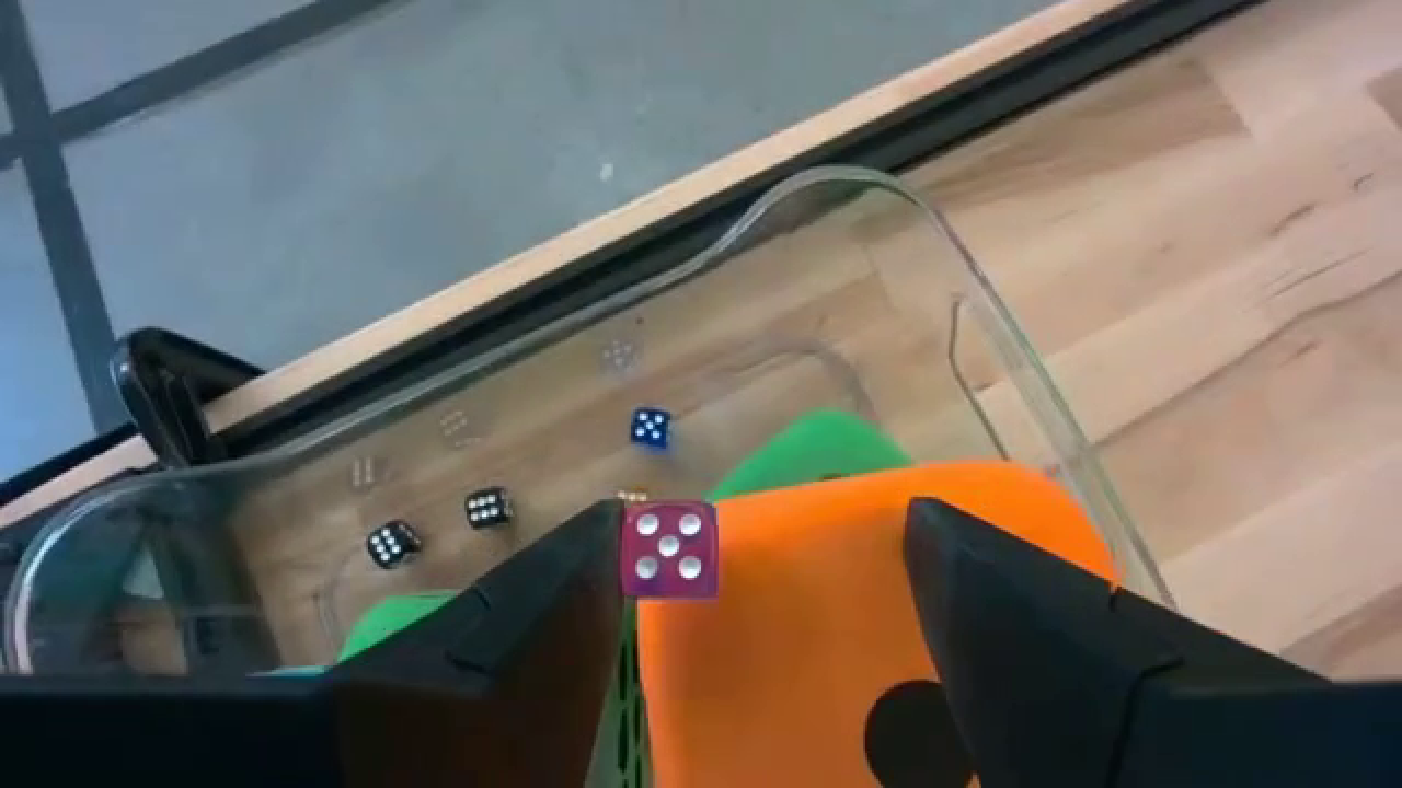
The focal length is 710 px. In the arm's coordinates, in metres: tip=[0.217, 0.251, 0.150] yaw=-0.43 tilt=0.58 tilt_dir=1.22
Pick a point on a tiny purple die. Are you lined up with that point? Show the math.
Tiny purple die: at (669, 546)
Spot straight below the gripper: (772, 524)
Offset right in the image ≈ -0.014 m
Offset up in the image ≈ -0.004 m
Image right, in the arm's axes = (cos(yaw), sin(yaw)) = (cos(-0.43), sin(-0.43)) = (0.909, -0.417)
Image up, in the arm's axes = (-sin(yaw), cos(yaw)) = (0.417, 0.909)
Move = offset right · image right + offset up · image up = -0.014 · (0.909, -0.417) + (-0.004) · (0.417, 0.909) = (-0.014, 0.002) m
New position = tip + move = (0.217, 0.251) + (-0.014, 0.002) = (0.203, 0.253) m
Length of the move = √((-0.014)² + 0.002²) = 0.014 m
Lined up (within 0.02 m)? 0.014 < 0.02, so yes
